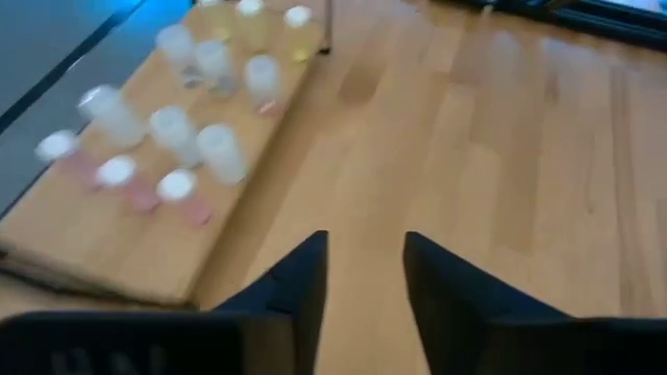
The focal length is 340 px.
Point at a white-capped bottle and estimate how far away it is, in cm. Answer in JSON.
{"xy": [251, 20], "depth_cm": 40.0}
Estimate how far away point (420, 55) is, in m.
0.521
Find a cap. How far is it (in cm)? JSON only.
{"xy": [177, 185], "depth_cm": 27.8}
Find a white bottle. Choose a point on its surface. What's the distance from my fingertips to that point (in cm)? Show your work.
Where the fingertips would meet: at (367, 249), depth ≈ 11.0 cm
White bottle: at (219, 145), depth ≈ 30.3 cm
Forward = object depth − fingertip depth = 30.3 − 11.0 = 19.3 cm
Right of the fingertips ≈ -11.5 cm
Down from the fingertips ≈ -6.0 cm
Straight-line distance = √(forward² + right² + down²) = √(19.3² + (-11.5)² + (-6.0)²) = 23.3 cm
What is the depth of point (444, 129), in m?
0.454
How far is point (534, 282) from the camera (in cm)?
36.1
